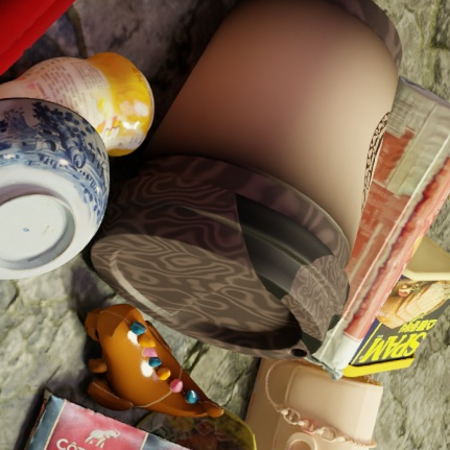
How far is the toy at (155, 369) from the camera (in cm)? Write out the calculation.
Endpoints: (101, 307), (194, 417)
True span: about 9.8 cm
Span in the image = sqrt((194 - 101)^2 + (417 - 307)^2) = 144 px
Focal length: about 960 px
Depth = focal length * true span / span in the image = 960 * 9.8 / 144 = 65.3 cm
